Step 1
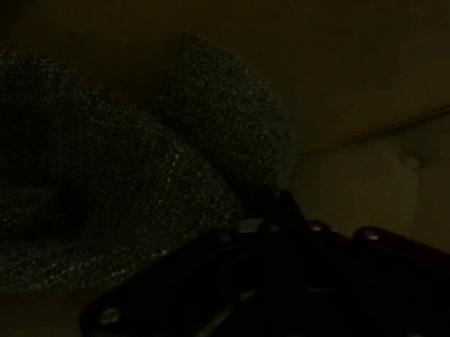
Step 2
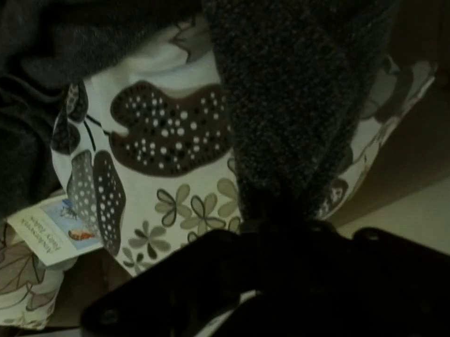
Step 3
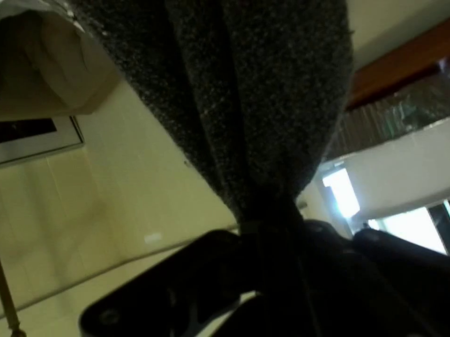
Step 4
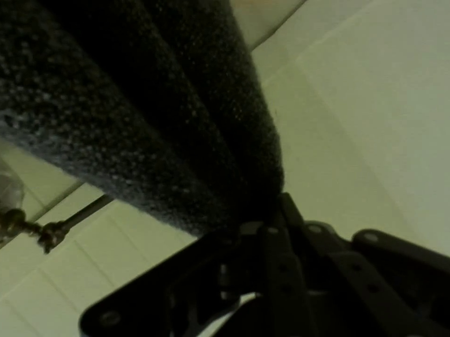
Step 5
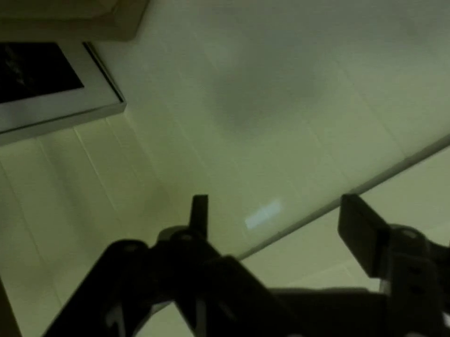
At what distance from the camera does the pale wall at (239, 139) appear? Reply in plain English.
Along the camera's viewing axis, the pale wall at (239, 139) is 0.60 metres out.

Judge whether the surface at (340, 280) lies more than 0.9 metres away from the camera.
no

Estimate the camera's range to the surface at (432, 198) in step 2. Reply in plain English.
The depth of the surface at (432, 198) in step 2 is 0.53 metres.

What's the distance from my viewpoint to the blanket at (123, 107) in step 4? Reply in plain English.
Relative to the camera, the blanket at (123, 107) in step 4 sits at a depth of 0.11 metres.

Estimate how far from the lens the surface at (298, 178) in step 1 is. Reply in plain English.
Measured from the camera, the surface at (298, 178) in step 1 is 0.34 metres away.

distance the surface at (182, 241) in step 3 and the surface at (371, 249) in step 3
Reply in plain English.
The distance separating the surface at (182, 241) in step 3 and the surface at (371, 249) in step 3 is roughly 0.83 metres.

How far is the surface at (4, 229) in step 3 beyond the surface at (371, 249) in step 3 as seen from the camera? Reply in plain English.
The distance from the camera to the surface at (4, 229) in step 3 exceeds that to the surface at (371, 249) in step 3 by 0.90 metres.

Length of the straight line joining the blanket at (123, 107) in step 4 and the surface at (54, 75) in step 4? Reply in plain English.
Measured point to point, the blanket at (123, 107) in step 4 and the surface at (54, 75) in step 4 are 0.02 metres apart.

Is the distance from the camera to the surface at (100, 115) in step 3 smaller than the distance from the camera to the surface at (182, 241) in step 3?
no

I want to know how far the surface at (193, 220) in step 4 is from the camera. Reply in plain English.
The z-distance from the camera to the surface at (193, 220) in step 4 is 0.14 metres.

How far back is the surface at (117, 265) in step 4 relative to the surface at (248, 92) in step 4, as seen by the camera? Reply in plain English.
The front-to-back separation from the surface at (248, 92) in step 4 back to the surface at (117, 265) in step 4 is 0.55 metres.

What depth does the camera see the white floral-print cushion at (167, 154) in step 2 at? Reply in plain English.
The estimated depth of the white floral-print cushion at (167, 154) in step 2 from the camera is 0.35 metres.

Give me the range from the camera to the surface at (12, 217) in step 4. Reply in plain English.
The surface at (12, 217) in step 4 appears at a camera distance of 0.43 metres.

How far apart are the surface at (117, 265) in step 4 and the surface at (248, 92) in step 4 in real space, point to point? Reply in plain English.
The Euclidean distance from the surface at (117, 265) in step 4 to the surface at (248, 92) in step 4 measures 0.64 metres.

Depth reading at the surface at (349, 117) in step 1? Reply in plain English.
Looking through the camera, the surface at (349, 117) in step 1 is about 0.32 metres away.

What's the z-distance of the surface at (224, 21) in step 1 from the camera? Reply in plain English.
Looking through the camera, the surface at (224, 21) in step 1 is about 0.25 metres away.

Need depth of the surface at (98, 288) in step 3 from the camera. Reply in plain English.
Measured from the camera, the surface at (98, 288) in step 3 is 1.13 metres away.

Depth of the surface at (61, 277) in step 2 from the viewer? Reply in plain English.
The depth of the surface at (61, 277) in step 2 is 0.70 metres.

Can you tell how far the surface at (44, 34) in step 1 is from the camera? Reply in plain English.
The scene depth at the surface at (44, 34) in step 1 is 0.23 metres.

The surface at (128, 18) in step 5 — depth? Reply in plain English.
The scene depth at the surface at (128, 18) in step 5 is 0.65 metres.

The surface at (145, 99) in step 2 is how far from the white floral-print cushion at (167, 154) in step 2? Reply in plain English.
Measured in 3D, the distance from the white floral-print cushion at (167, 154) in step 2 to the surface at (145, 99) in step 2 is 0.06 metres.

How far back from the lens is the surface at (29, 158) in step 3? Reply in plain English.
From the look of it, the surface at (29, 158) in step 3 is 1.11 metres from the camera.

